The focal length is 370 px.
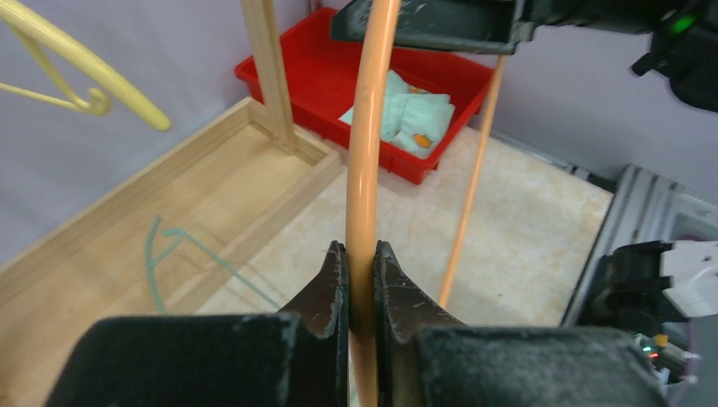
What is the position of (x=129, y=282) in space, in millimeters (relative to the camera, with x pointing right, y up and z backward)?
(-347, -117, -536)

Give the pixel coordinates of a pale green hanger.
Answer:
[151, 264]

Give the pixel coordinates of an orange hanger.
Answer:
(366,145)

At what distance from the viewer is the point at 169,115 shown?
0.688 meters

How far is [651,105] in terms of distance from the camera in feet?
1.926

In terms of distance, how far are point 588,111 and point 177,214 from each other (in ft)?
2.423

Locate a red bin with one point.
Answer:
[289,76]

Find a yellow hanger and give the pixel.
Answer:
[76, 64]

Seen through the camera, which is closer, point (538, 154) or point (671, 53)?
point (671, 53)

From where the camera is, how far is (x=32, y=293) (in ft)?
1.723

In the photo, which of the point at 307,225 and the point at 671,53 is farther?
the point at 307,225

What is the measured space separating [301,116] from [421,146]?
0.228 m

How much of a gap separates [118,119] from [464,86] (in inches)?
25.24

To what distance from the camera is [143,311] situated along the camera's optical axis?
51.2 centimetres

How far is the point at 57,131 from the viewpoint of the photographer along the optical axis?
55.0 centimetres

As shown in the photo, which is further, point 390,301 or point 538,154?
point 538,154

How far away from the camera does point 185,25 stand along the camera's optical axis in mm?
630

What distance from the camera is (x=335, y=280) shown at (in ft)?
0.331

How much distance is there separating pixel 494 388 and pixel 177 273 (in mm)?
597

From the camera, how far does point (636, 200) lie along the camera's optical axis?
624mm

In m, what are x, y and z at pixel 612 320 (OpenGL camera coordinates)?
(0.297, -0.141, -0.435)
